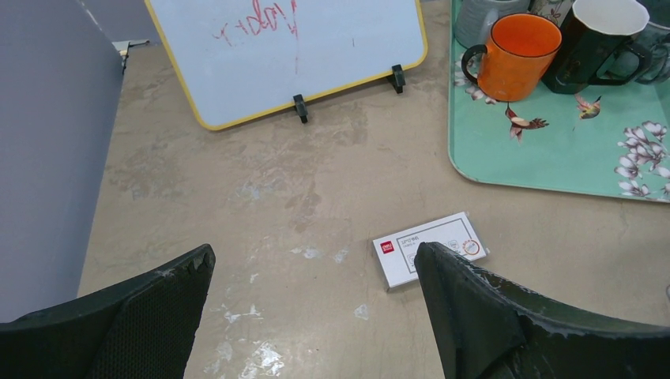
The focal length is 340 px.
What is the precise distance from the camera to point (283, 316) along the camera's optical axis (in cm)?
37.9

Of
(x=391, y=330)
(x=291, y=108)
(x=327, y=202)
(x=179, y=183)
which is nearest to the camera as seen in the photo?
(x=391, y=330)

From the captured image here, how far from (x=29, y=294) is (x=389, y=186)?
439mm

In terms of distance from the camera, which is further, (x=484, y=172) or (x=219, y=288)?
(x=484, y=172)

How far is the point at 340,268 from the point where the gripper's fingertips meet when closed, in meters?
0.260

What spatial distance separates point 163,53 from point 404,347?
2.022 ft

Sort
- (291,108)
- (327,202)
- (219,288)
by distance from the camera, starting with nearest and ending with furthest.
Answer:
1. (219,288)
2. (327,202)
3. (291,108)

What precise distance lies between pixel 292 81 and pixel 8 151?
34.7 centimetres

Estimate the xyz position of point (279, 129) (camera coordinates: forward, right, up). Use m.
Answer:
(0.504, -0.090, 0.093)

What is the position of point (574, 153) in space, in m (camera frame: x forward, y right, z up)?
(0.447, 0.311, 0.052)

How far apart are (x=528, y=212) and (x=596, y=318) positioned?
1.267 ft

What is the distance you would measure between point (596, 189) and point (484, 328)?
0.431 metres

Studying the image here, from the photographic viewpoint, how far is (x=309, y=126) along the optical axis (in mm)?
502

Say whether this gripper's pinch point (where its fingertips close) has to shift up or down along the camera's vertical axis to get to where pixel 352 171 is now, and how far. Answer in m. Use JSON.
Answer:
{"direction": "up", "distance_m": 0.053}

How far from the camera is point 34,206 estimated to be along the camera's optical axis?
40.7 centimetres

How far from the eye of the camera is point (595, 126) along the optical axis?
1.522ft

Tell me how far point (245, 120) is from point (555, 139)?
434 millimetres

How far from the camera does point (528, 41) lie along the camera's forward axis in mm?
470

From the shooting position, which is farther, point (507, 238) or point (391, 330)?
point (507, 238)

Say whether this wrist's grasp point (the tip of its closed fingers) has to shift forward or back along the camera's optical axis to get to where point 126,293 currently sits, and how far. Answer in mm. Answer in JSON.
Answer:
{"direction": "back", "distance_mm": 57}

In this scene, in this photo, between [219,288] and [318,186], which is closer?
[219,288]

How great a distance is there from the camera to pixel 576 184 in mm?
425

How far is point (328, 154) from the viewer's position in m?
0.477

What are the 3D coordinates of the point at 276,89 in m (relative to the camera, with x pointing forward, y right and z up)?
(0.482, -0.091, 0.147)

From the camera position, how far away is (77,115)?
506 mm

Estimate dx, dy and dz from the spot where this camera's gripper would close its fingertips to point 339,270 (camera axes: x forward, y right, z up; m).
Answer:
(0.251, 0.007, -0.066)

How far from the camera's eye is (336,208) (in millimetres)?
437
